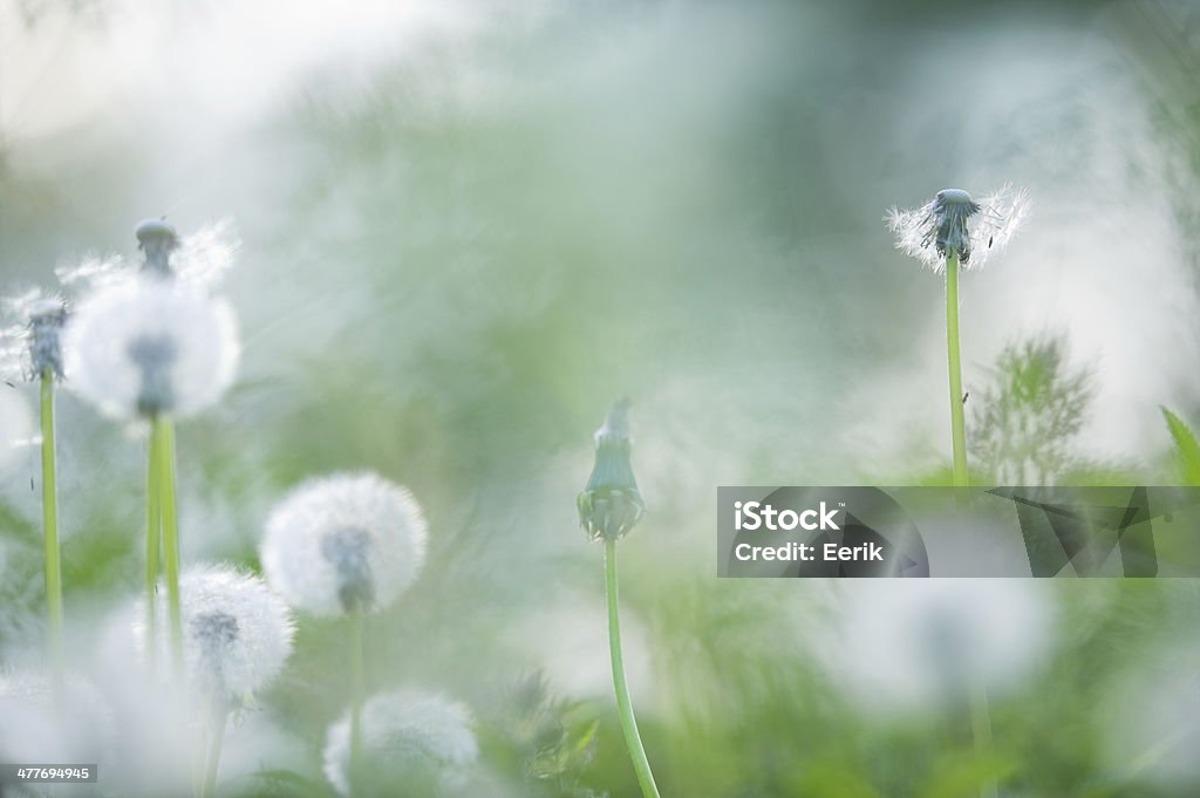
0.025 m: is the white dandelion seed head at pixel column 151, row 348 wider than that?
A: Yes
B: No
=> A
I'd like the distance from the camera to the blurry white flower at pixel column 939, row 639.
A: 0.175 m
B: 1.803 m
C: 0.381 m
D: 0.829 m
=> C
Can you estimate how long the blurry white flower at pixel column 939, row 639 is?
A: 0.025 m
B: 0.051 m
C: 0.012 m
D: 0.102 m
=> B
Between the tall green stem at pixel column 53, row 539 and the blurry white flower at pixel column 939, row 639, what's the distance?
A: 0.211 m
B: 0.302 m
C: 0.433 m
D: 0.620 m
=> A
